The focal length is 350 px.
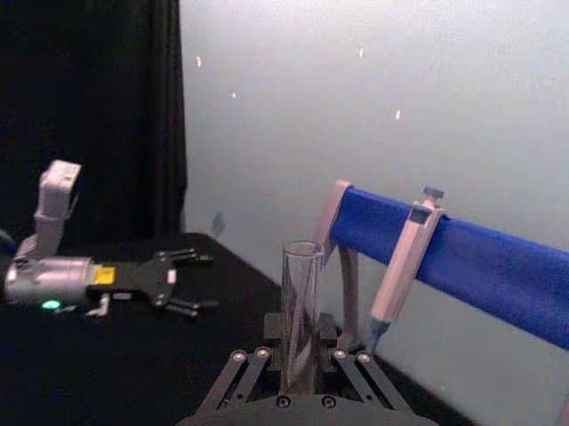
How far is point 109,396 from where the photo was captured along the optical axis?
423mm

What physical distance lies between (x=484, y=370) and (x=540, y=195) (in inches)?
8.80

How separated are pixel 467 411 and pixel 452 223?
0.936ft

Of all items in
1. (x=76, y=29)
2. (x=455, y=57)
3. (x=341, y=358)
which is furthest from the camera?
(x=76, y=29)

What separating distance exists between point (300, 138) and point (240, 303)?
32.4cm

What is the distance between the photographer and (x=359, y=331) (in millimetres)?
568

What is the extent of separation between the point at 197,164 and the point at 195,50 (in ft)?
0.978

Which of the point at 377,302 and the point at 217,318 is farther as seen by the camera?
the point at 217,318

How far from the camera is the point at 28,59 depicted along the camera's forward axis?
78.5 centimetres

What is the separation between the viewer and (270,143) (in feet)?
2.331

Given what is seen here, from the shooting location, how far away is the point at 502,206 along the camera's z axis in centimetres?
39.1

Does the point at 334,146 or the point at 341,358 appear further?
the point at 334,146

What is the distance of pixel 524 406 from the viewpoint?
1.303 ft

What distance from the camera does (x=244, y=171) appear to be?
0.798 m

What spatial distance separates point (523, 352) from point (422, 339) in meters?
0.123

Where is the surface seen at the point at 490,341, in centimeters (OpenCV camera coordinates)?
(25.1, 15.5, 41.8)

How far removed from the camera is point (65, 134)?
86.5 cm

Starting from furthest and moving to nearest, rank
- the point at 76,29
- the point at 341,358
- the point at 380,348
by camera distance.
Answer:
the point at 76,29 → the point at 380,348 → the point at 341,358

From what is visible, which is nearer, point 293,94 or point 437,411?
point 437,411

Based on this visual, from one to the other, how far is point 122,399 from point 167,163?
0.704 m

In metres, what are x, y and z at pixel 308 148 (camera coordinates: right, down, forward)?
(0.047, -0.116, 0.627)

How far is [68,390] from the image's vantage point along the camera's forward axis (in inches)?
16.74

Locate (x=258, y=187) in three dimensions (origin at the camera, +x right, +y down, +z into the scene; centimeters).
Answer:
(-5.3, -5.6, 76.2)
